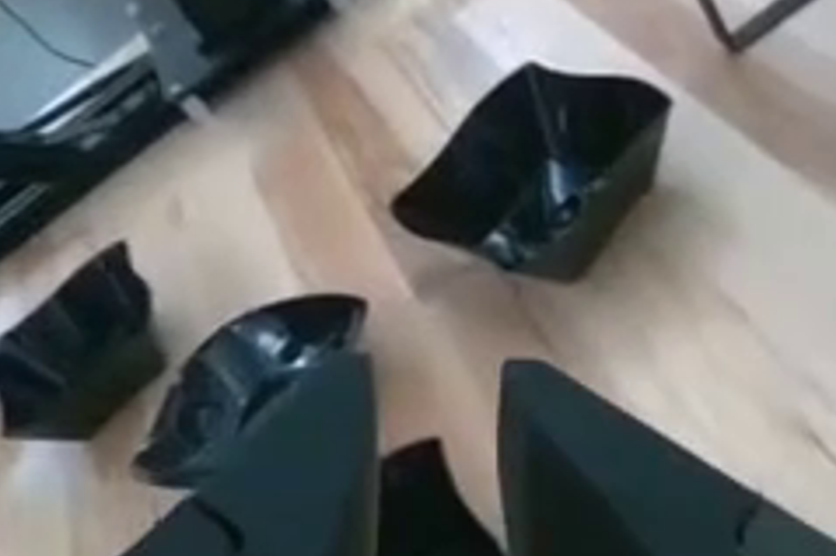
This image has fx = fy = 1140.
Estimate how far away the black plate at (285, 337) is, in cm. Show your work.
Actual size ~ 10.3 cm
Edge pixels: (134, 470), (338, 294)
Apparent size = sqrt((338 - 134)**2 + (470 - 294)**2) = 269 px
Distance = focal length * actual size / apparent size = 1140 * 10.3 / 269 = 43.7 cm
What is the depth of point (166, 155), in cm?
67.5
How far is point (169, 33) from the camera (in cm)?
69.9
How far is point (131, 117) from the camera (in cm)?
69.2
